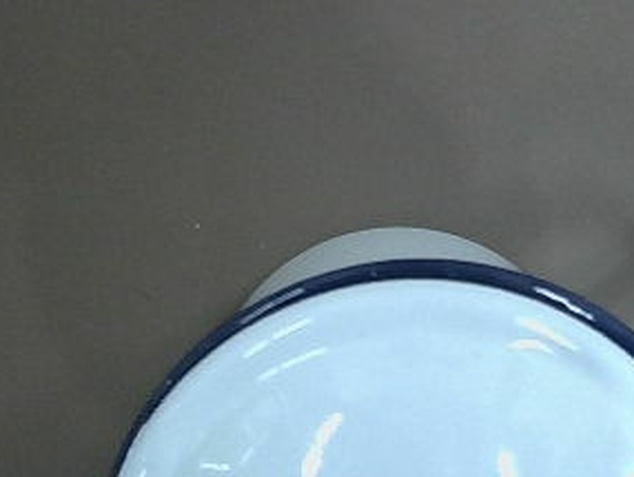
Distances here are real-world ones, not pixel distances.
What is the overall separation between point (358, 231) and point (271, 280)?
0.085ft

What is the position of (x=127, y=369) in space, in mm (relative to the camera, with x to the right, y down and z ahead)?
(-50, 34, 275)

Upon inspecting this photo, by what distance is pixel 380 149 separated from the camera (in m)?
0.27

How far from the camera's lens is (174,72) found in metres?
0.27

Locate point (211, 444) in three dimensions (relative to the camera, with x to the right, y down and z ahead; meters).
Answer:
(-0.016, 0.032, 0.162)

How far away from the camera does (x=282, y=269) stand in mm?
266

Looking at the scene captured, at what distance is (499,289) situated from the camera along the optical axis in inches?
6.21

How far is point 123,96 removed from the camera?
0.873 ft

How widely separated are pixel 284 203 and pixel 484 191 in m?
0.05

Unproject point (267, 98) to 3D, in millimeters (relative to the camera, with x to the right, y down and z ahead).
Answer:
(-13, -36, 265)

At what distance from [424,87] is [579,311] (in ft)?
0.38

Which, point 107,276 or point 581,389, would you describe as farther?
point 107,276

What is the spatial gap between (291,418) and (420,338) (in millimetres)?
23

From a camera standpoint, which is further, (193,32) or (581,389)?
(193,32)

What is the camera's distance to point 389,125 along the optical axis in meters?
0.27

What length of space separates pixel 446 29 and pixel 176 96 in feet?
0.23

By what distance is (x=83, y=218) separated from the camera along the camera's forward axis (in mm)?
270

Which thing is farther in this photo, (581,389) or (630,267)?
(630,267)

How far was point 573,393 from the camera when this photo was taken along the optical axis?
0.16 meters

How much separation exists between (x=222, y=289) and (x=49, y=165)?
0.06 m

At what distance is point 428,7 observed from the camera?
26.0 cm
